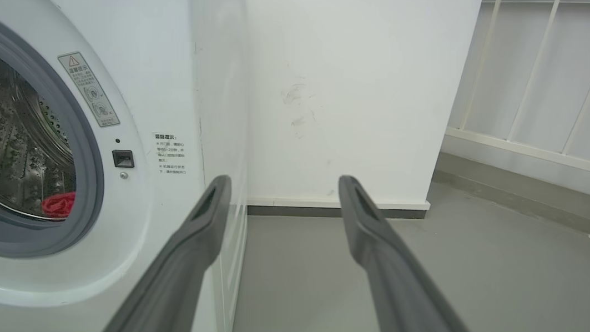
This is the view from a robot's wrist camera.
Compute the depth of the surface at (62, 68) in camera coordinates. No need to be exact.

roughly 11in

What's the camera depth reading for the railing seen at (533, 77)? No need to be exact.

roughly 50in

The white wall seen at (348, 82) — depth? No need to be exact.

roughly 35in

